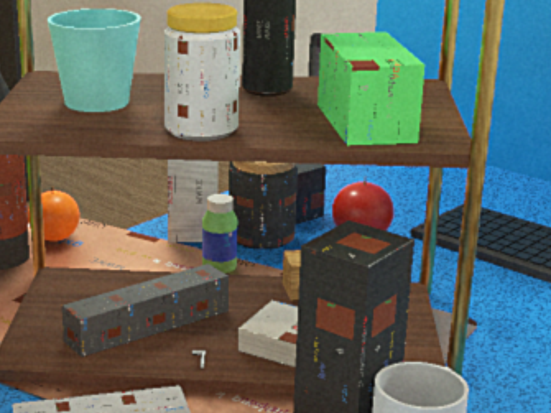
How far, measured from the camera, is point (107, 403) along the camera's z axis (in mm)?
1020

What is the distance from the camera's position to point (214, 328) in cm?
119.2

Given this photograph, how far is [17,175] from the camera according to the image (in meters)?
1.313

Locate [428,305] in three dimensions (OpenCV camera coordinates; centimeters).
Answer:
(16.9, 11.0, 126.3)

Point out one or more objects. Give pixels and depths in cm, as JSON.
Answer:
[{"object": "jar", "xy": [201, 71], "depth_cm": 98.7}, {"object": "can", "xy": [268, 25], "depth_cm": 112.4}, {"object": "box", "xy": [143, 310], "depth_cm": 115.3}]

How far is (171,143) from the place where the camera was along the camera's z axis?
100.7 cm

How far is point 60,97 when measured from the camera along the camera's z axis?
1.135m

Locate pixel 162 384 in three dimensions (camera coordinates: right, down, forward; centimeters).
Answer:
(-11.2, 17.6, 109.3)

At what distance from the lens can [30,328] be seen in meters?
1.175

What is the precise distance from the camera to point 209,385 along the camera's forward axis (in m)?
1.093

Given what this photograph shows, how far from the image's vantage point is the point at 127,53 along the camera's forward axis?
1081 millimetres
